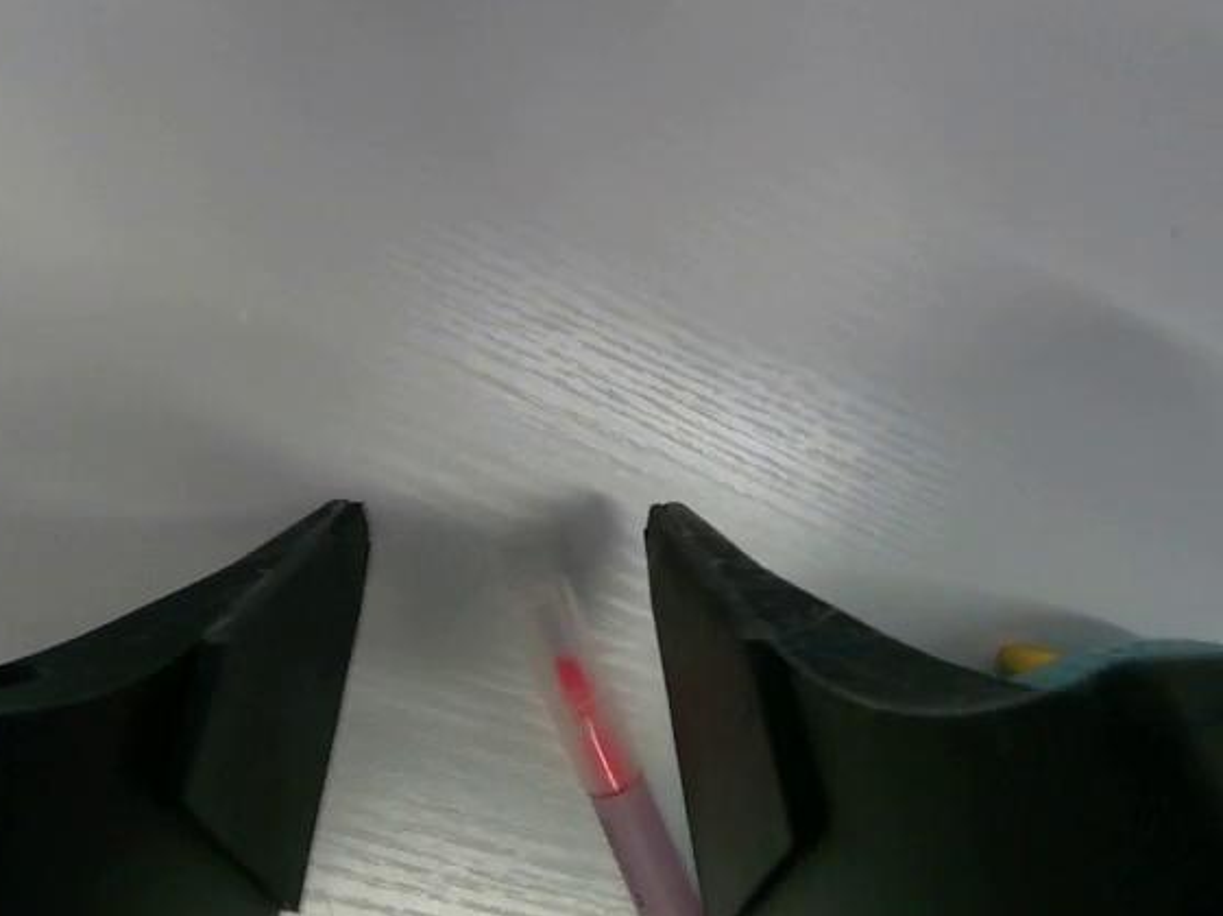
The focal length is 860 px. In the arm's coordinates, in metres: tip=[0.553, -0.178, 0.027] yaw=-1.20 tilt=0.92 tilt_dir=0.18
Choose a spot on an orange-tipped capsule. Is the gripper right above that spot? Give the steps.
Orange-tipped capsule: pixel (1016, 657)
Spot straight below the gripper: (491, 514)
Gap right in the image ~ 0.111 m
Gap up in the image ~ -0.032 m
Image right, in the arm's axes = (cos(yaw), sin(yaw)) = (cos(-1.20), sin(-1.20)) = (0.362, -0.932)
Image up, in the arm's axes = (-sin(yaw), cos(yaw)) = (0.932, 0.362)
Move = gap right * image right + gap up * image up = 0.111 * (0.362, -0.932) + (-0.032) * (0.932, 0.362) = (0.010, -0.115) m
New position = tip + move = (0.553, -0.178) + (0.010, -0.115) = (0.563, -0.293) m
Distance to move = sqrt(0.010**2 + (-0.115)**2) = 0.115 m
Lined up (within 0.02 m)? 0.115 >= 0.02, so no
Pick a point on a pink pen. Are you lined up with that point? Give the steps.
Pink pen: pixel (591, 727)
Spot straight below the gripper: (491, 514)
Gap right in the image ~ 0.020 m
Gap up in the image ~ -0.041 m
Image right, in the arm's axes = (cos(yaw), sin(yaw)) = (cos(-1.20), sin(-1.20)) = (0.362, -0.932)
Image up, in the arm's axes = (-sin(yaw), cos(yaw)) = (0.932, 0.362)
Move = gap right * image right + gap up * image up = 0.020 * (0.362, -0.932) + (-0.041) * (0.932, 0.362) = (-0.031, -0.033) m
New position = tip + move = (0.553, -0.178) + (-0.031, -0.033) = (0.522, -0.211) m
Distance to move = sqrt((-0.031)**2 + (-0.033)**2) = 0.045 m
Lined up (within 0.02 m)? 0.045 >= 0.02, so no
